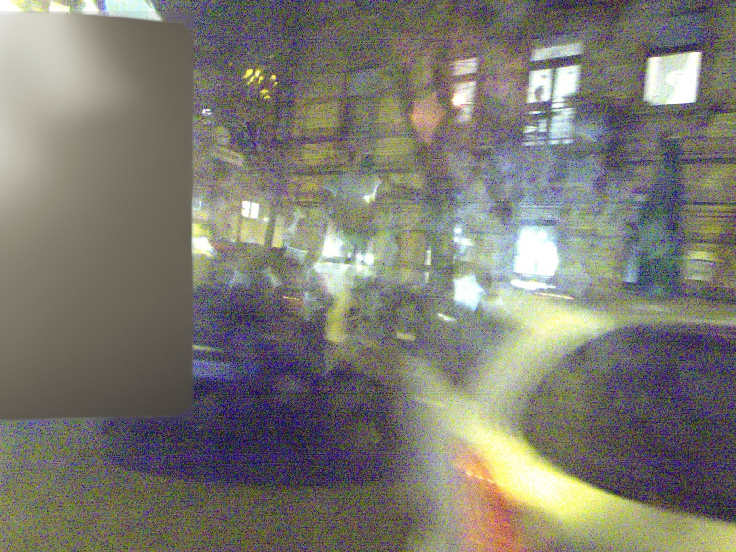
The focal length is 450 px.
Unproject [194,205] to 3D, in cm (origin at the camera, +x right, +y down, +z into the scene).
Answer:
(-402, -156, 1041)

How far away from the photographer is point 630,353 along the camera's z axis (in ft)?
4.35

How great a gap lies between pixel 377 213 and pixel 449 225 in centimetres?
441

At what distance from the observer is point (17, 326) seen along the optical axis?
4.21 m

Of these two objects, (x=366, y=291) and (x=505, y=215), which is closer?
(x=366, y=291)

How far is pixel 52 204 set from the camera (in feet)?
98.4

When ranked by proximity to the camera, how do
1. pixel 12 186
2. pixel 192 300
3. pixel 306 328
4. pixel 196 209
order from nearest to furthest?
pixel 192 300 → pixel 306 328 → pixel 196 209 → pixel 12 186

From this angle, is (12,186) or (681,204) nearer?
(681,204)

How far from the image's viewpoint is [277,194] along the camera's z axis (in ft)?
50.2

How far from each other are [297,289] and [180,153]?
24.3 feet

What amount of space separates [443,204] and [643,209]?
14.6 feet

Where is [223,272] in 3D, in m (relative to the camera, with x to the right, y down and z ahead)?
(-1.04, -0.03, 3.24)

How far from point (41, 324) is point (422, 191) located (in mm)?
6688

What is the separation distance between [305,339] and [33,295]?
2.92 m

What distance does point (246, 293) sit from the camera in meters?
3.16

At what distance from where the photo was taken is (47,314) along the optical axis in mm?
4248

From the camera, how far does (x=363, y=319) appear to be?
28.5ft

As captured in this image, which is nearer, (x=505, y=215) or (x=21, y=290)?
(x=21, y=290)

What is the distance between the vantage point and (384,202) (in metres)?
13.0

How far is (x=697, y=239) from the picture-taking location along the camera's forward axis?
9.38 meters

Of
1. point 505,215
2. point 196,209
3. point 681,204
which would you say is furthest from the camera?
point 505,215

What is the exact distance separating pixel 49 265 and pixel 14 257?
1.17 ft

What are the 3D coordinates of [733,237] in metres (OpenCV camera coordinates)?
(7.15, -0.73, 9.13)
